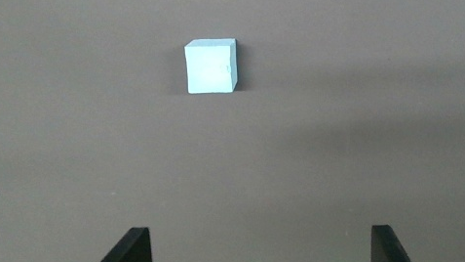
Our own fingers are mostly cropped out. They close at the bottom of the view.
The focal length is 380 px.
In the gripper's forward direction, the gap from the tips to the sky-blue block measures 327 millimeters.
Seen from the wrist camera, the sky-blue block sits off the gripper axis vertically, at 98 millimeters up.
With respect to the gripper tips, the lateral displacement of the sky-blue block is 87 millimeters left.
